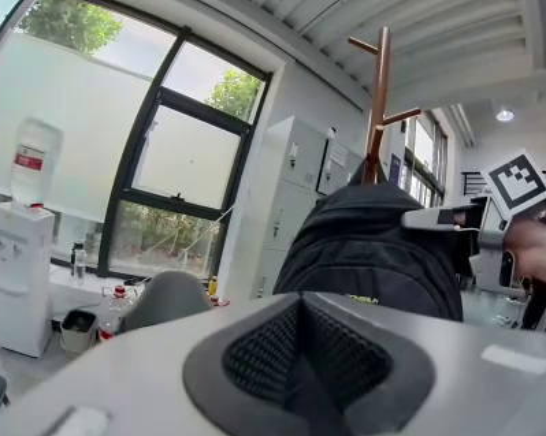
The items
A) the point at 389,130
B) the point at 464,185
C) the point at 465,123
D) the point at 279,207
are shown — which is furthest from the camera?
the point at 464,185

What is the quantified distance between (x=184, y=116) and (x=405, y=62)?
2.30m

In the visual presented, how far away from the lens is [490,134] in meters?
4.40

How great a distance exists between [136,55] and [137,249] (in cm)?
164.9

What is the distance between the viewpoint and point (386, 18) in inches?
43.80

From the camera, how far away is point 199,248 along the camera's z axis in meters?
1.89

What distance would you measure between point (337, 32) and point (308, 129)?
119.6 centimetres

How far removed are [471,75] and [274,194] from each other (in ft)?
7.49

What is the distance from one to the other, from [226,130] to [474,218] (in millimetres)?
1960

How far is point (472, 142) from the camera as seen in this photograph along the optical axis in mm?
5022

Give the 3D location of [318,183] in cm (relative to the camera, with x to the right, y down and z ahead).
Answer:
(32.6, -24.8, 145.6)

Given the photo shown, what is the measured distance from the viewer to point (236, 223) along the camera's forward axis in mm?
1799

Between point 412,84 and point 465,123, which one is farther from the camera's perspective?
point 465,123

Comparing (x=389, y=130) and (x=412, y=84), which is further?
(x=389, y=130)

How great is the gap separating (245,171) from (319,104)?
3.602 feet

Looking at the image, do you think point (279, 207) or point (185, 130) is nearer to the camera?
point (279, 207)

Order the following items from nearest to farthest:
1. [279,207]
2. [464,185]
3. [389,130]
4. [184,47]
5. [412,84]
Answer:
[279,207] → [184,47] → [412,84] → [389,130] → [464,185]

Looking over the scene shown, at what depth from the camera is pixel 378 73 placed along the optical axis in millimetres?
377

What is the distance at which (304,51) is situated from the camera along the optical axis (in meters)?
1.67

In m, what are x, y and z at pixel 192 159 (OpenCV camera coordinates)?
(-0.709, -0.496, 1.719)

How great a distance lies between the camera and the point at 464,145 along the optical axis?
17.220 ft

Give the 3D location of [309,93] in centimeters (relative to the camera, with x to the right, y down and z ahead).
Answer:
(36.1, -130.8, 190.5)

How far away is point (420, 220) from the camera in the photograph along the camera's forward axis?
22.8 cm
